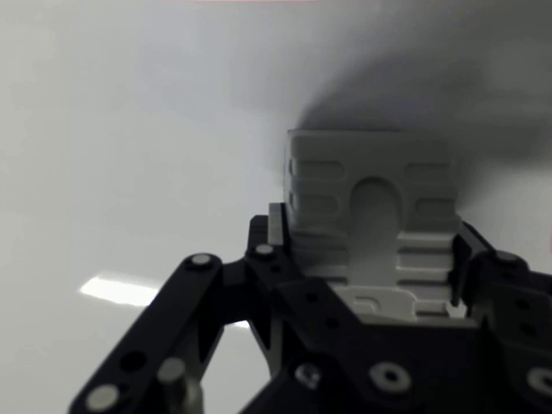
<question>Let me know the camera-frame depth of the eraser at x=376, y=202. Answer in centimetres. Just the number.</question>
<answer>16</answer>
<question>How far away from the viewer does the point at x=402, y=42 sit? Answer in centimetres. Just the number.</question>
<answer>17</answer>
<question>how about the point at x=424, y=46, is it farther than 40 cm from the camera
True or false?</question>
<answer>False.</answer>
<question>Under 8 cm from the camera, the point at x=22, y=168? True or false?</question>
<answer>False.</answer>
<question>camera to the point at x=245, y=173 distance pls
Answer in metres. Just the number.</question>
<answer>0.20</answer>
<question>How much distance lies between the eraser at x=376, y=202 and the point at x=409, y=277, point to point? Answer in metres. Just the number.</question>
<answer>0.03</answer>
